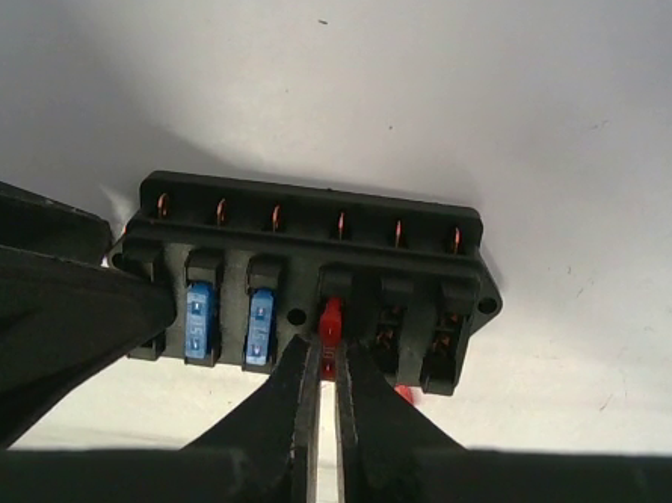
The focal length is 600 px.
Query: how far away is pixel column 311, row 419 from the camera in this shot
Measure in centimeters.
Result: Roughly 8.9 cm
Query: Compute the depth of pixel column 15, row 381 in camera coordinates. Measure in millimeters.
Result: Roughly 125 mm
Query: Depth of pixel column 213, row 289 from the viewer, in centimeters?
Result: Roughly 15.1 cm
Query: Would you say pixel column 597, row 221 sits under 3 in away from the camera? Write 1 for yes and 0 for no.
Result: 0
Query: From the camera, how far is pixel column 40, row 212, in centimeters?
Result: Roughly 15.5 cm
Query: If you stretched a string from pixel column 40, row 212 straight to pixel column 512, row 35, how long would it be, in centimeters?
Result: Roughly 12.9 cm
